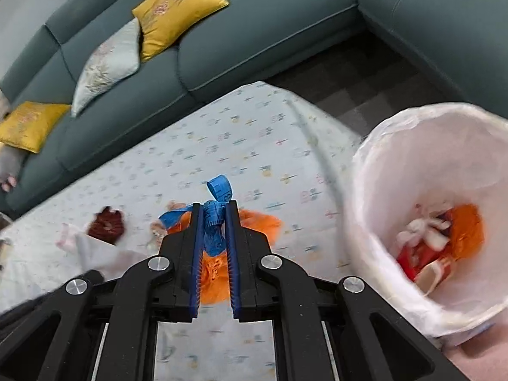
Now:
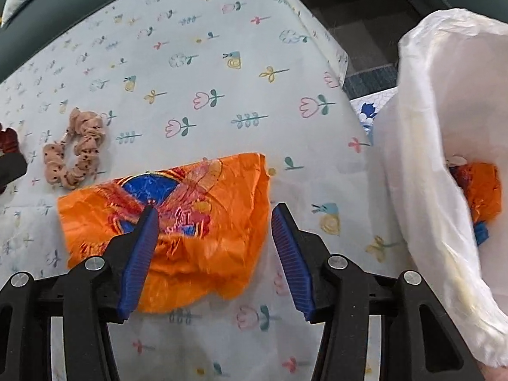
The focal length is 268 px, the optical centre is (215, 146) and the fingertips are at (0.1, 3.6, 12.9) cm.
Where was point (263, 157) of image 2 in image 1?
[280, 224]
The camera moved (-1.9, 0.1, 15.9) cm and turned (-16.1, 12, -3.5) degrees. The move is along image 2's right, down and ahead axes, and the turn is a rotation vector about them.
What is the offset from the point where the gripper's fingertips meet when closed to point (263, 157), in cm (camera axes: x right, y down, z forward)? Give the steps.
Match in image 1: (280, 224)
Lens distortion: too large to triangulate
Estimated depth ≈ 14.7 cm
Right of the camera = (x − centre x) × depth / focal length = (263 − 215) × 14.7 / 268 = 2.6 cm
Down from the camera = (y − centre y) × depth / focal length = (157 − 146) × 14.7 / 268 = 0.6 cm
Offset = (right, down, depth) − fingertips = (2.6, 0.6, 14.7) − (0.1, 3.6, 12.9) = (2.5, -3.0, 1.8) cm
Would the fingertips close on that exact spot? no
